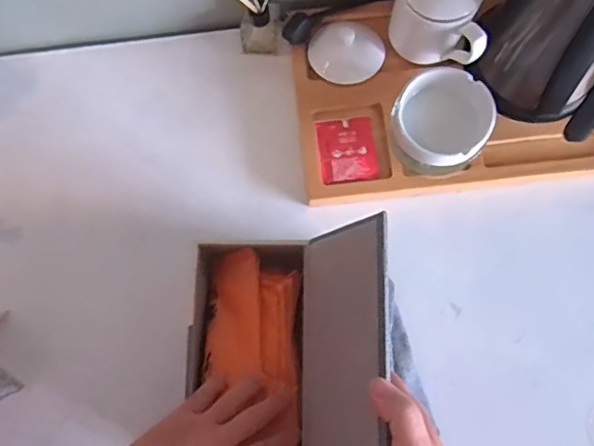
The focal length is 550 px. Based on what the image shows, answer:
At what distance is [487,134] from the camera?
22.60 inches

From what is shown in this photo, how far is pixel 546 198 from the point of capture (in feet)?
2.109

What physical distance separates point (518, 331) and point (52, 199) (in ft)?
1.848

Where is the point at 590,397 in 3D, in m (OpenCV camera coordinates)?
(0.321, 0.191, 0.600)

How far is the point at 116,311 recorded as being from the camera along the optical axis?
2.044 feet

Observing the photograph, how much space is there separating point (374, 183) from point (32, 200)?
0.406 m

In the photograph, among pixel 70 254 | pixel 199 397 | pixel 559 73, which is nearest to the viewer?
pixel 199 397

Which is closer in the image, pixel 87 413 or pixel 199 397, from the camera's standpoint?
pixel 199 397

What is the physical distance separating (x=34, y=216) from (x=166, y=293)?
0.606 ft

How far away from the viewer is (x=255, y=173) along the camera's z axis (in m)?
0.658

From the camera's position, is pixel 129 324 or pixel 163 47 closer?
pixel 129 324

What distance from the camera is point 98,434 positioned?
0.579 metres

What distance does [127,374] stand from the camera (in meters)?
0.602

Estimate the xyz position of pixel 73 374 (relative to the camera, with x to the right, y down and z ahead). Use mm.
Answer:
(-250, 169, 597)

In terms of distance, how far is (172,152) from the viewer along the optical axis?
2.198 ft

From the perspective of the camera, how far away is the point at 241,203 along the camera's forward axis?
65.1 centimetres

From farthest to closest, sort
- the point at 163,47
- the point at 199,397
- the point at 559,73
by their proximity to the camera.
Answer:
the point at 163,47, the point at 559,73, the point at 199,397

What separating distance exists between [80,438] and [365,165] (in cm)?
43.9

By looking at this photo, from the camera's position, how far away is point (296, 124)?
661 millimetres

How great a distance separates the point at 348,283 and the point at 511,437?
0.264m

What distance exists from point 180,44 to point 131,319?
34.9cm

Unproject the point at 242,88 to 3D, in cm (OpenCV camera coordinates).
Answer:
(-6.7, -16.4, 68.2)
